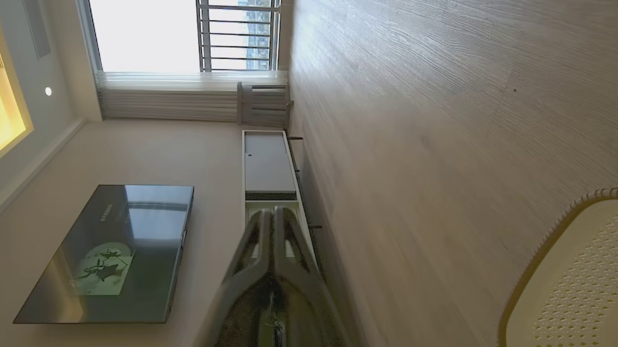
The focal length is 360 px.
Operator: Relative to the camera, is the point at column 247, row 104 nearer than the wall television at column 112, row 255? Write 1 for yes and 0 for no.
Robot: 0
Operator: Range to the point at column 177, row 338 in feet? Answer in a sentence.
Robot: The z-distance from the camera to the point at column 177, row 338 is 6 ft.
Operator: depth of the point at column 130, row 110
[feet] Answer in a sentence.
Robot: The point at column 130, row 110 is at a depth of 13 ft.
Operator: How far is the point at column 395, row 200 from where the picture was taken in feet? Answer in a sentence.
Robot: Along the camera's viewing axis, the point at column 395, row 200 is 4 ft out.
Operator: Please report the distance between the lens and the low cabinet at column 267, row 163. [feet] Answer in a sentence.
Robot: In this image, the depth of the low cabinet at column 267, row 163 is roughly 8 ft.
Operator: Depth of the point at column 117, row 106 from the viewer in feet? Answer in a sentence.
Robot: The range from the camera to the point at column 117, row 106 is 13 ft.
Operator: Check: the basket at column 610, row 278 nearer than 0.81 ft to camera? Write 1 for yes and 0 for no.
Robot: 0
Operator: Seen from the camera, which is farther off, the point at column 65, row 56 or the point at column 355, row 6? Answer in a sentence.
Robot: From the camera's viewpoint, the farther of the point at column 65, row 56 and the point at column 355, row 6 is the point at column 65, row 56.
